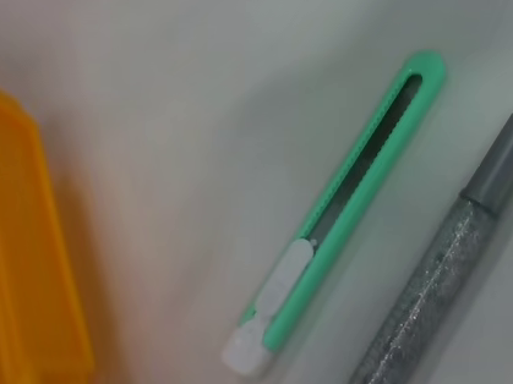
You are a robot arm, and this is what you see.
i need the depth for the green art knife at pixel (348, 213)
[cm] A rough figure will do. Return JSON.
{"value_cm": 26}
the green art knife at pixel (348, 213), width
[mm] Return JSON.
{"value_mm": 16}
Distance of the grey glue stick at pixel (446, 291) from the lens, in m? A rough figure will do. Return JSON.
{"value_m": 0.23}
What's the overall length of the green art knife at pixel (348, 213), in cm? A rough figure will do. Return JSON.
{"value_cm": 13}
